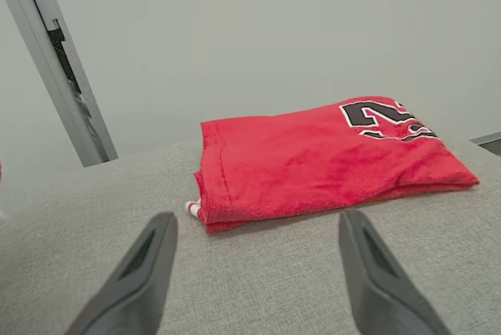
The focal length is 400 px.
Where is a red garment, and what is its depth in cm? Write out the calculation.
Location: (345, 154)
Edge pixels: (196, 179), (436, 137)
Size in the image = √((436 - 196)² + (179 - 137)²) = 244 px
Actual size ≈ 20.2 cm
Depth = focal length · actual size / size in the image = 400 · 20.2 / 244 = 33.1 cm
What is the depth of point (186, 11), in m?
0.678
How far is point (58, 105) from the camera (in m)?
0.699
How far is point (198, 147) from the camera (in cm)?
45.7
